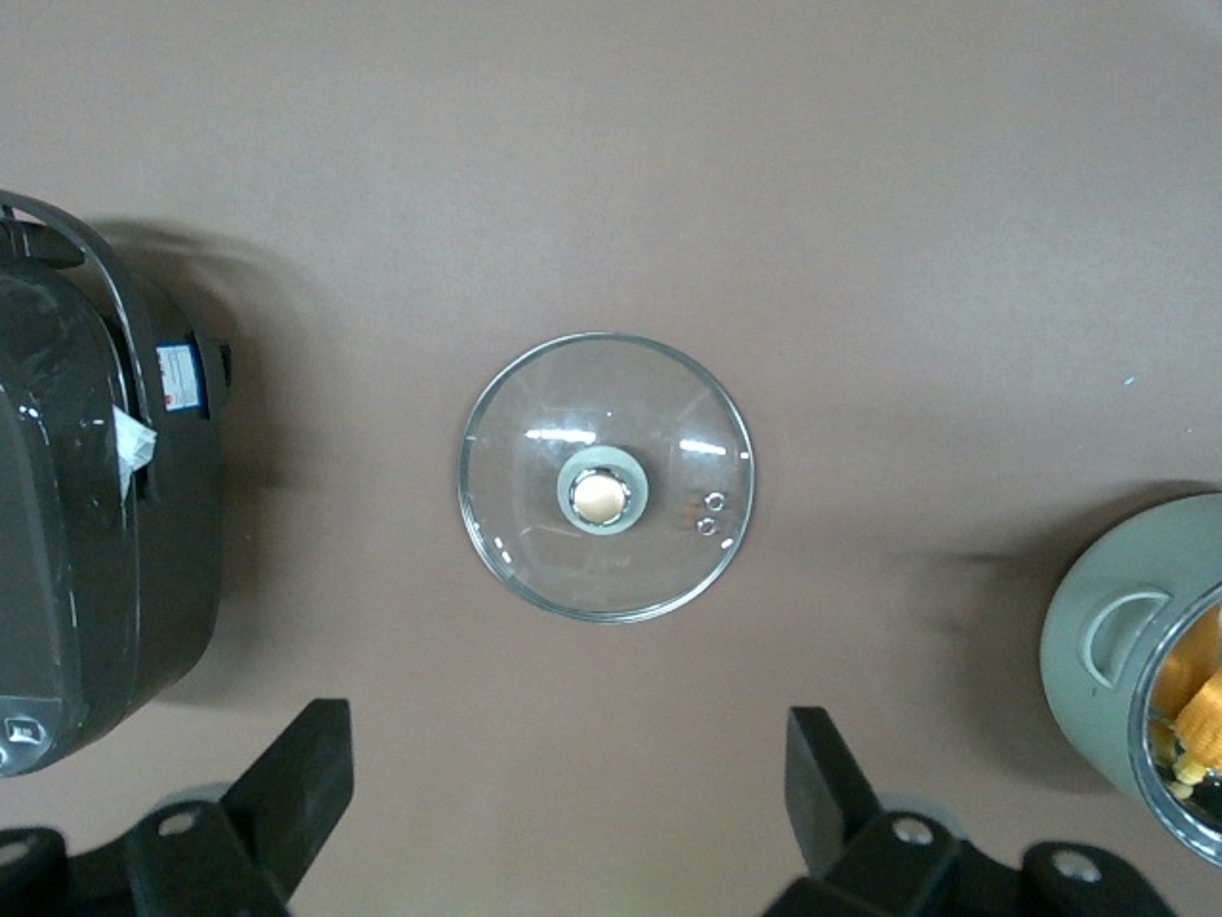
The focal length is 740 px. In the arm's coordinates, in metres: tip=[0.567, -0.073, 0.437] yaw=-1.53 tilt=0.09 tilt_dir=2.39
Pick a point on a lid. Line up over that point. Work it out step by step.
Lid: at (608, 459)
Going straight down, the gripper lands at: (638, 466)
Gap right in the image ≈ -0.023 m
Gap up in the image ≈ 0.007 m
Image right, in the arm's axes = (cos(yaw), sin(yaw)) = (cos(-1.53), sin(-1.53)) = (0.041, -0.999)
Image up, in the arm's axes = (-sin(yaw), cos(yaw)) = (0.999, 0.041)
Move = gap right × image right + gap up × image up = -0.023 × (0.041, -0.999) + 0.007 × (0.999, 0.041) = (0.006, 0.023) m
Target = tip + move = (0.567, -0.073) + (0.006, 0.023) = (0.573, -0.050) m
Length of the move = √(0.006² + 0.023²) = 0.024 m
Already lined up (within 0.02 m)? 0.024 ≥ 0.02, so no
